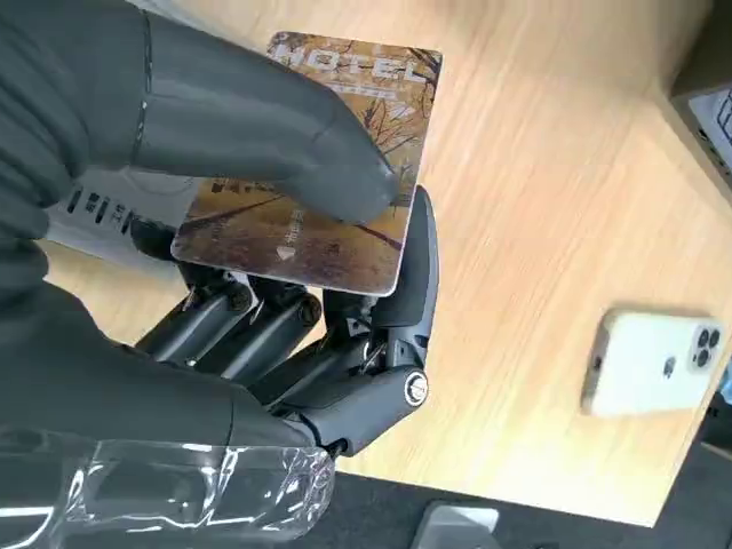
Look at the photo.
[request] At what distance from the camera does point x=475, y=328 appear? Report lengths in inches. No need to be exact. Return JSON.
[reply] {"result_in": 11}
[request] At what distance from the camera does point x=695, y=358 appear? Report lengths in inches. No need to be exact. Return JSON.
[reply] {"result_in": 15}
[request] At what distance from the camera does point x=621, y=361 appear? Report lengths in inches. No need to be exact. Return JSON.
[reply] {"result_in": 13}
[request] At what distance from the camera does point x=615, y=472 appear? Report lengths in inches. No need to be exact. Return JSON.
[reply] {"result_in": 15}
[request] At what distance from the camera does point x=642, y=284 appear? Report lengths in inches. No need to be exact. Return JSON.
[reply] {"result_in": 14}
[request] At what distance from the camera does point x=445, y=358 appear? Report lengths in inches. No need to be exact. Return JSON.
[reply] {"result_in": 11}
